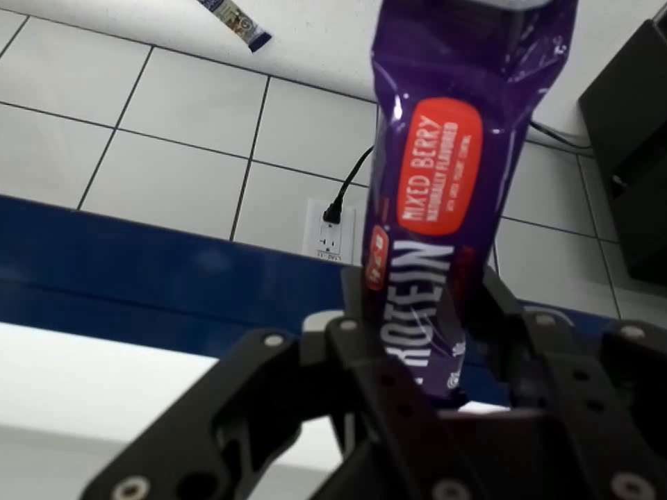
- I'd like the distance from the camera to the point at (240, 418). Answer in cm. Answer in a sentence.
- The camera sees the point at (240, 418) at a depth of 10.0 cm.
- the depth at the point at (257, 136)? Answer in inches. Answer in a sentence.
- The point at (257, 136) lies at roughly 31.9 in from the camera.
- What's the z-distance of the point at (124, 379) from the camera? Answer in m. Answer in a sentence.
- The point at (124, 379) has a depth from the camera of 0.301 m.
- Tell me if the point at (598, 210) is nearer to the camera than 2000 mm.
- Yes.
